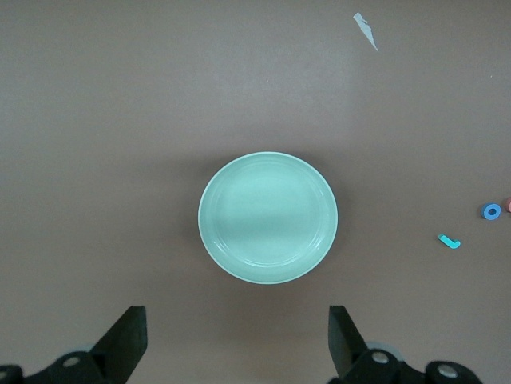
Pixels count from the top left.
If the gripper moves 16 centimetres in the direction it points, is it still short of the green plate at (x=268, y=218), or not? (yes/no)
Yes.
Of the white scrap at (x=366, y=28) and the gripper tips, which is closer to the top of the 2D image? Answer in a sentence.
The white scrap at (x=366, y=28) is nearer the top of the 2D image than the gripper tips.
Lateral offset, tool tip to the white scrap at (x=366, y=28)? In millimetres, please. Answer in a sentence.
The lateral offset of the white scrap at (x=366, y=28) from the gripper fingertips is 152 millimetres right.
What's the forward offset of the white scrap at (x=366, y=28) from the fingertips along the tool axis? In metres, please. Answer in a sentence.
To be level with the white scrap at (x=366, y=28), the gripper must still advance 0.259 metres.
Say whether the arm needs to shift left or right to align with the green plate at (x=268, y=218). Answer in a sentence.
With respect to the fingers, the green plate at (x=268, y=218) is located on the right.
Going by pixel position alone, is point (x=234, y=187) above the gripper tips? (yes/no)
Yes.
